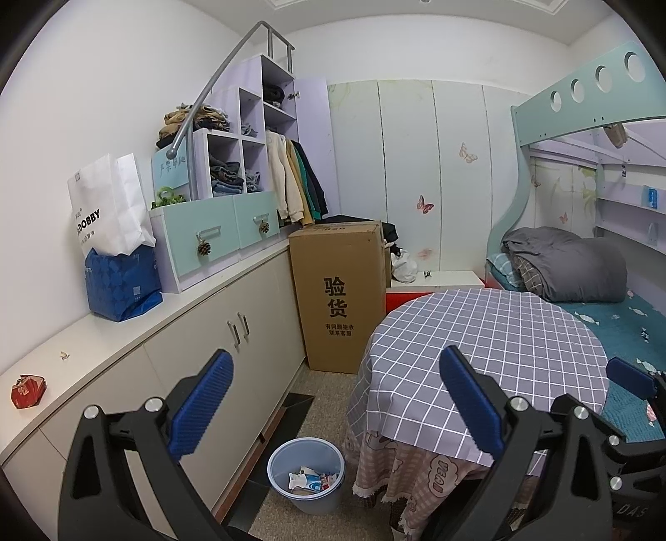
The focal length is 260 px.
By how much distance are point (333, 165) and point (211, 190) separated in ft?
3.42

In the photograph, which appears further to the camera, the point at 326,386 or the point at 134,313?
the point at 326,386

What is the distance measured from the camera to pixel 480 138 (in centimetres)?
141.9

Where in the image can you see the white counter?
(104, 337)

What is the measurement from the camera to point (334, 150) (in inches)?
67.49

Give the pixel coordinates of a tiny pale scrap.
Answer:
(63, 355)

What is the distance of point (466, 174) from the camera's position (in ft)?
5.07

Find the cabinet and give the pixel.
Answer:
(236,352)

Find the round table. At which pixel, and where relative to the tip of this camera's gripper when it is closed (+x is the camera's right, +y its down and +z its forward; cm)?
[499, 333], offset (37.2, 8.9, 35.2)

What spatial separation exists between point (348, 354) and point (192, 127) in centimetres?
136.1

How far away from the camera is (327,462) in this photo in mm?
755

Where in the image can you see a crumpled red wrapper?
[28, 390]

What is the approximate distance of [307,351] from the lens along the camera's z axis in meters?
1.48

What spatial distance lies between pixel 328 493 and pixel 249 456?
1.631 ft

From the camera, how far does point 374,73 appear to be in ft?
4.71

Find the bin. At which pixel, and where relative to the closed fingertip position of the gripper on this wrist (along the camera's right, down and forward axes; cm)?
[306,474], offset (-10.6, 69.1, 60.9)

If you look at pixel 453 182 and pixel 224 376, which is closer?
pixel 224 376

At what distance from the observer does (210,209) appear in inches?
34.10

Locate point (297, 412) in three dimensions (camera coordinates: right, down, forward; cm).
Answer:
(-19.0, 69.2, 118.2)

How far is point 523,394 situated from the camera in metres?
0.30

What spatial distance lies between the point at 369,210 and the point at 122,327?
1665 millimetres

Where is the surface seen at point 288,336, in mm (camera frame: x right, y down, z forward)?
(-244, 304, 1308)

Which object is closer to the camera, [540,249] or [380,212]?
[540,249]
